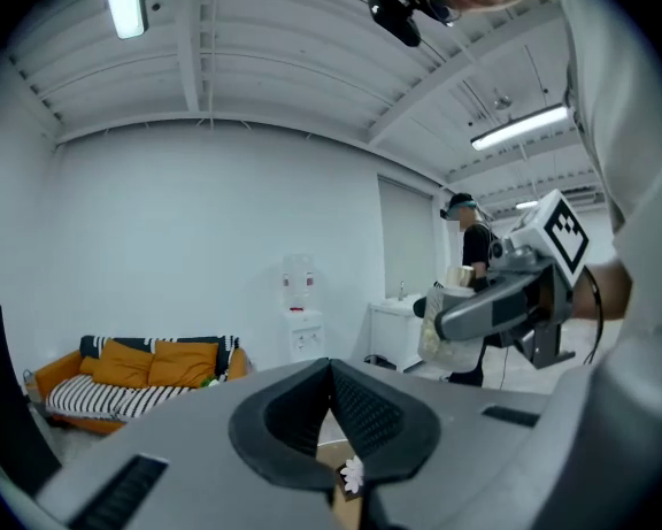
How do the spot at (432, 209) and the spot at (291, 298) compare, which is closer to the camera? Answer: the spot at (291, 298)
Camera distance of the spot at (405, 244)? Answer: 8.6 feet
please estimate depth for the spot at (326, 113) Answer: 5.5 feet
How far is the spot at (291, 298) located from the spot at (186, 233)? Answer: 3.6 feet
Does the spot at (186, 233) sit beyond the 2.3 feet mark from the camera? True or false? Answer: true
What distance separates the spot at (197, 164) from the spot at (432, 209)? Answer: 12.4 feet
